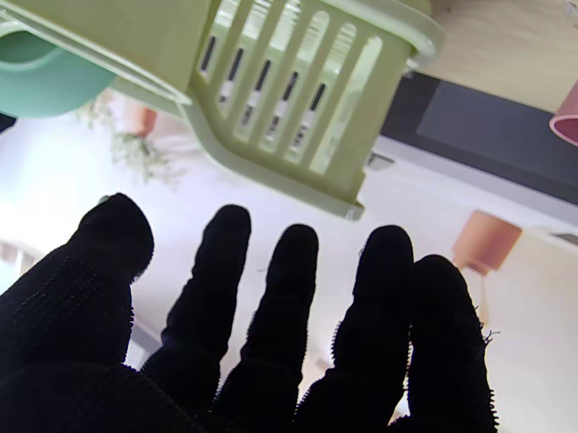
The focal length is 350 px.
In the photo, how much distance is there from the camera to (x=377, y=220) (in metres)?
0.66

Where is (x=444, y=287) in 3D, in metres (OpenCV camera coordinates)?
(0.047, 0.022, 0.114)

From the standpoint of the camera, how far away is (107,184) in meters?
0.83

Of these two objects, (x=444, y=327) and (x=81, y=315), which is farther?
(x=444, y=327)

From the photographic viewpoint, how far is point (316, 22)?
0.808ft

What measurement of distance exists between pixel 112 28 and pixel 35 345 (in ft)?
0.57

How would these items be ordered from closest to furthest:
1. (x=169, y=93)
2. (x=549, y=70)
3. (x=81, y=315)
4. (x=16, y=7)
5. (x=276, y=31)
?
1. (x=81, y=315)
2. (x=16, y=7)
3. (x=169, y=93)
4. (x=276, y=31)
5. (x=549, y=70)

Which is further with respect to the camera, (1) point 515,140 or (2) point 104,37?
(1) point 515,140

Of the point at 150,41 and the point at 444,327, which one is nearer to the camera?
the point at 444,327

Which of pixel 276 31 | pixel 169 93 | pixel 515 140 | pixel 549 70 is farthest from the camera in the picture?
pixel 515 140

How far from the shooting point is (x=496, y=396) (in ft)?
1.89

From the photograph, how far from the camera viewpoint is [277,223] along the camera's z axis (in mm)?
722

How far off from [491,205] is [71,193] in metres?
0.93

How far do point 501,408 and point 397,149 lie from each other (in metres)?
0.45

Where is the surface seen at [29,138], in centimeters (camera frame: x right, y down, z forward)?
(-69.0, -20.9, 85.2)

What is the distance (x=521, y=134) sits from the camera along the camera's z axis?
21.82 inches

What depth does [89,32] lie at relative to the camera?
0.546ft

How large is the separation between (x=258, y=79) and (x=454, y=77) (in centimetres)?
34.1

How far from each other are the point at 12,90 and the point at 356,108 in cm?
26.0

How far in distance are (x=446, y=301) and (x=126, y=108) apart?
33.44 inches

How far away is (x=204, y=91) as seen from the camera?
238 millimetres

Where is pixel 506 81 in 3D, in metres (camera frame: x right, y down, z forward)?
(0.244, -0.153, 0.430)

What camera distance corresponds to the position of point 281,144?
25.4 cm
